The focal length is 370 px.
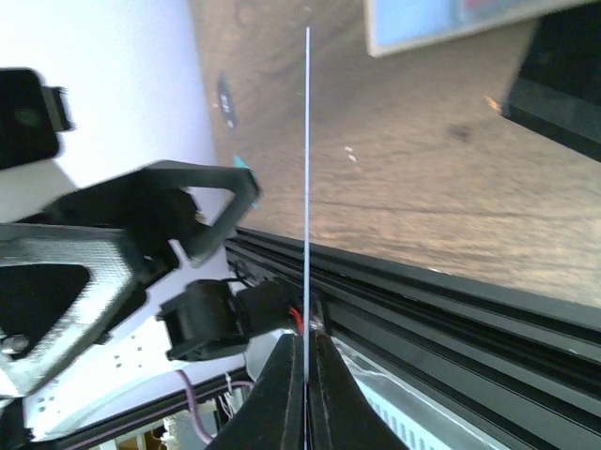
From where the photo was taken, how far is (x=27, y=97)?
0.167 m

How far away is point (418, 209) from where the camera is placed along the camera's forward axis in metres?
0.250

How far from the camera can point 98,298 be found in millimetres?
122

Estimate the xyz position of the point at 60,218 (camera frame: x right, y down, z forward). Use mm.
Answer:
(-111, -3, 169)

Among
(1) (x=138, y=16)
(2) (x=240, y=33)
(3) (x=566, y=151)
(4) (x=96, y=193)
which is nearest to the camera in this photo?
(3) (x=566, y=151)

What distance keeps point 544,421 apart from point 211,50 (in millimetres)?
601

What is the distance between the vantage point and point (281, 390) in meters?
0.065

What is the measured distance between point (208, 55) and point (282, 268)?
1.225ft

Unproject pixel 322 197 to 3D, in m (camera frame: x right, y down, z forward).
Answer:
(0.023, -0.027, 0.361)

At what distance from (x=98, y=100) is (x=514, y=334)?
27.55 inches

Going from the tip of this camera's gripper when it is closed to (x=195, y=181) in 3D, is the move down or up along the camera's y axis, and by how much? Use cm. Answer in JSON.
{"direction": "up", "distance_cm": 5.7}

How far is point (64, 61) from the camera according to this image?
612 mm

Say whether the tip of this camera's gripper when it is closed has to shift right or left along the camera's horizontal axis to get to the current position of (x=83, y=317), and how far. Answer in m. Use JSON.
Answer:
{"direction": "left", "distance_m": 0.076}

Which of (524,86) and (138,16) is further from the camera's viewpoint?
(138,16)

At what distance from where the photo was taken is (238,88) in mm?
504

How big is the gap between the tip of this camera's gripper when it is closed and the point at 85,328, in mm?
83

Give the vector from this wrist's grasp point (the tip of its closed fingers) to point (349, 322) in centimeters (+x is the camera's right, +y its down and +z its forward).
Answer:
(4.9, 6.2, 26.4)

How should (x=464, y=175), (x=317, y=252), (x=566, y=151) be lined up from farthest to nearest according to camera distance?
(x=317, y=252)
(x=464, y=175)
(x=566, y=151)

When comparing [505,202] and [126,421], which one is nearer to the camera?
[505,202]

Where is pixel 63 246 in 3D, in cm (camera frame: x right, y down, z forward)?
(-7.6, 0.7, 11.8)

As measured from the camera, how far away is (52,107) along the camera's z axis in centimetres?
17.7

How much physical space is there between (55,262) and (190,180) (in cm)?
8.1

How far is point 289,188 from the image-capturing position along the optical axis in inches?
16.63

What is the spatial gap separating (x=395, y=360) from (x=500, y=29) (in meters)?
0.249

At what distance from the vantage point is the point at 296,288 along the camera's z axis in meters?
0.439

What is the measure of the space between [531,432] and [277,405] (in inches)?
8.38

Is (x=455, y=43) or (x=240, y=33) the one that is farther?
(x=240, y=33)
